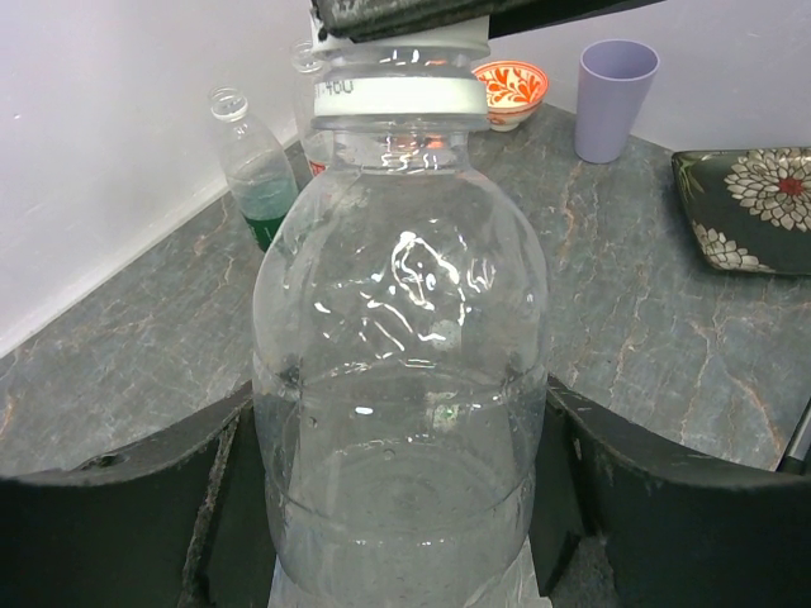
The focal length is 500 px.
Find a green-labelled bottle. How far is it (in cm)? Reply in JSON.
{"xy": [257, 177], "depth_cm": 47.5}
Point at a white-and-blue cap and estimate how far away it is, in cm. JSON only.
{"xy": [398, 95], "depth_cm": 7.7}
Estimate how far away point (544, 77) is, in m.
0.676
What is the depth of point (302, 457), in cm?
8.2
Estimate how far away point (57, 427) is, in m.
0.513
